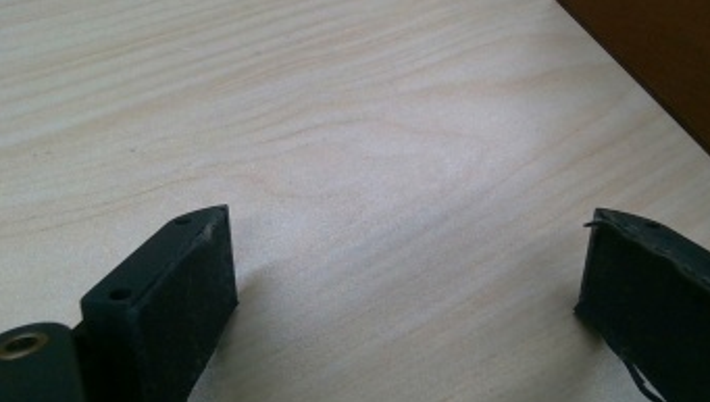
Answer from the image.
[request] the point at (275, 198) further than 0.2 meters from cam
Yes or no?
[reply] No
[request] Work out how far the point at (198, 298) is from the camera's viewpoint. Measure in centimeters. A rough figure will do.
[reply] 8 centimeters
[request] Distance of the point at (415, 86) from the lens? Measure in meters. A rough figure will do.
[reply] 0.13 meters
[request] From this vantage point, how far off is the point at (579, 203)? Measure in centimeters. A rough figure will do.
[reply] 11 centimeters
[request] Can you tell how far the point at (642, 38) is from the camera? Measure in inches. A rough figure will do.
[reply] 5 inches
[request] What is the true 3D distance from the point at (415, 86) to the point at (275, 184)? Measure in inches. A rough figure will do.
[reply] 2 inches
